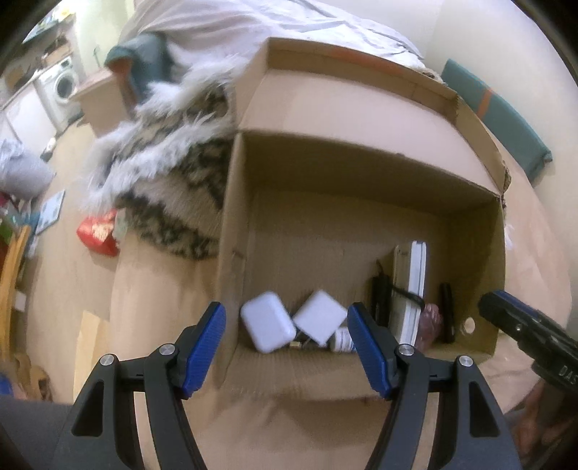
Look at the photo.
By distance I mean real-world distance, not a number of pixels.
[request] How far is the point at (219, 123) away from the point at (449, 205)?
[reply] Looks like 281 mm.
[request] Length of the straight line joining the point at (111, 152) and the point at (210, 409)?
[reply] The distance is about 353 mm.
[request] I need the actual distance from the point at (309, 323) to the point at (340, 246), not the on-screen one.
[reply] Best guess: 91 mm.
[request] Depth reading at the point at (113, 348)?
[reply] 187 mm, roughly.
